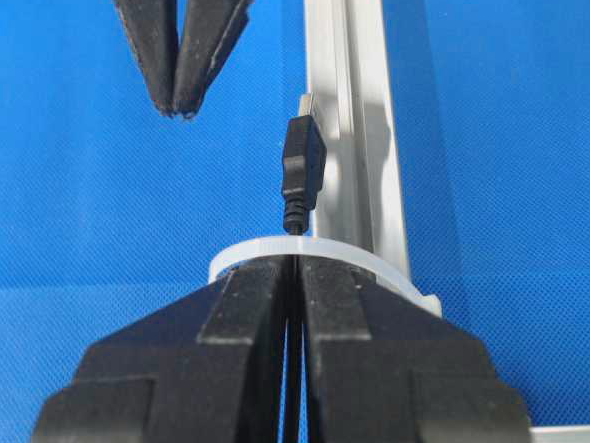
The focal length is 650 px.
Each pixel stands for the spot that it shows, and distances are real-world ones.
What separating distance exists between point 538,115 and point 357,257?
13.5 centimetres

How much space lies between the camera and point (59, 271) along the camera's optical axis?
23.5 cm

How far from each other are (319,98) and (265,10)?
0.264ft

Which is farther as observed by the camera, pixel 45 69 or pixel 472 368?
pixel 45 69

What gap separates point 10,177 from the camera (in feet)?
0.842

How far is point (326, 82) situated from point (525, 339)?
0.368 ft

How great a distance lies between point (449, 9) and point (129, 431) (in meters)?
0.260

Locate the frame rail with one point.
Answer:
[353,139]

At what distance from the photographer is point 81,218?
24.6cm

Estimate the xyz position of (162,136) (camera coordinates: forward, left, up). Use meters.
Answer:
(0.262, 0.053, 0.034)

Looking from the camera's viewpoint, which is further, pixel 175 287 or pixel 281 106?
pixel 281 106

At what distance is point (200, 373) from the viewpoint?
3.09 inches

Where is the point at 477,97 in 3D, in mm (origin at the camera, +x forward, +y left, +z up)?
(262, -73, 50)

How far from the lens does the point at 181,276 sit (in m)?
0.231

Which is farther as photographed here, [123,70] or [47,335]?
[123,70]

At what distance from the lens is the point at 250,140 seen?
25.9 cm

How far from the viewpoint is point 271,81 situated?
27.3 cm

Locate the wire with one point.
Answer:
(304, 174)

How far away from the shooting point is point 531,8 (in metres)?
0.283
